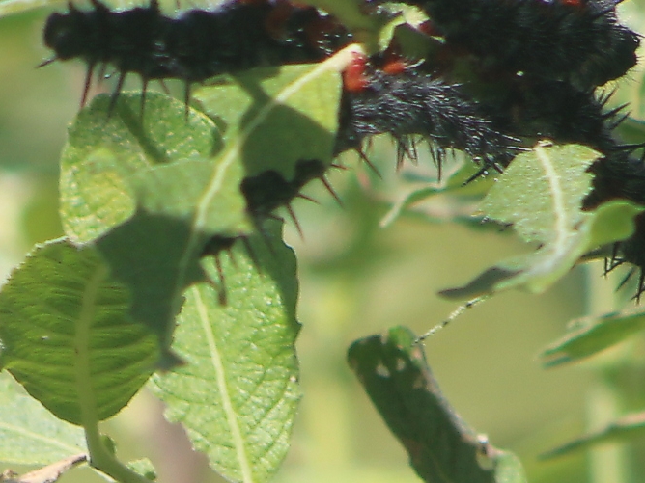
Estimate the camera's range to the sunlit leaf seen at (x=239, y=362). 0.184 meters.
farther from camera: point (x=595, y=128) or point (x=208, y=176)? Point (x=595, y=128).
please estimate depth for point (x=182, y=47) 0.161 meters.
